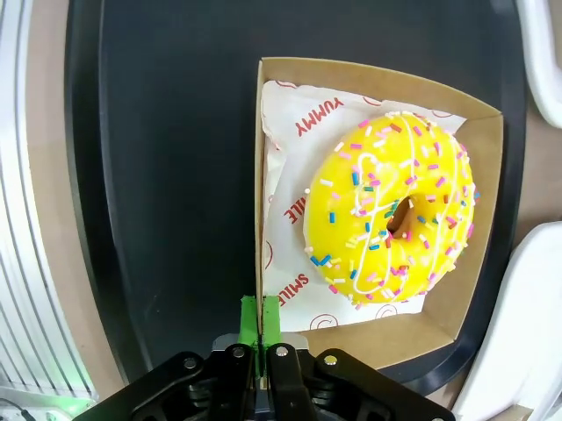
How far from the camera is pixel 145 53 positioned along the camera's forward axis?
0.429ft

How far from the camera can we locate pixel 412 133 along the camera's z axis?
0.407 feet

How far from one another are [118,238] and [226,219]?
6.1 cm

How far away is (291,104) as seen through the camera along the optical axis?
130mm

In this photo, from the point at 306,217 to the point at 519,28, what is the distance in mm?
163

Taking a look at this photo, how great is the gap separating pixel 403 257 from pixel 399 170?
0.136 feet

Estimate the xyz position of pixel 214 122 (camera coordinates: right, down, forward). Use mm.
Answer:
(-29, -46, 142)

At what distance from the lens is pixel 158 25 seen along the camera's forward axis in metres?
0.128

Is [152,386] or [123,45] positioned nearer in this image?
[152,386]

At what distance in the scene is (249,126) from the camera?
14.3cm

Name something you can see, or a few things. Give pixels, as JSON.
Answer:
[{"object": "shallow brown cardboard tray", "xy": [443, 330]}, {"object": "yellow-iced sprinkled ring donut", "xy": [392, 219]}]

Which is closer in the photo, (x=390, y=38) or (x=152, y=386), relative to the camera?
(x=152, y=386)

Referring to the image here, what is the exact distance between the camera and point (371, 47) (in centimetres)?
13.0

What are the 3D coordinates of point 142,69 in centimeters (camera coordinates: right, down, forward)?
(-6.4, -7.2, 13.3)

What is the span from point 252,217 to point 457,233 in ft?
0.331

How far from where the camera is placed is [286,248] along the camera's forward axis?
157mm

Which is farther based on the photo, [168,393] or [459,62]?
[459,62]

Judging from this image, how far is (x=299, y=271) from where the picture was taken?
0.159 meters
